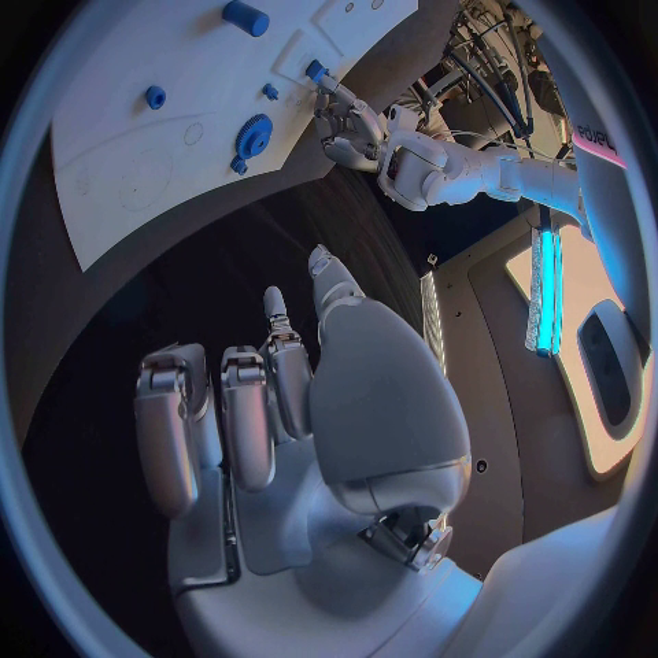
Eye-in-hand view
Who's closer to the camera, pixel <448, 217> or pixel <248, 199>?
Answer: pixel <248, 199>
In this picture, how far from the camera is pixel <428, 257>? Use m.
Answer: 2.56
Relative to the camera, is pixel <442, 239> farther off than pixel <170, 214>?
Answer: Yes.
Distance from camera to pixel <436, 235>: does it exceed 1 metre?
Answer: Yes.
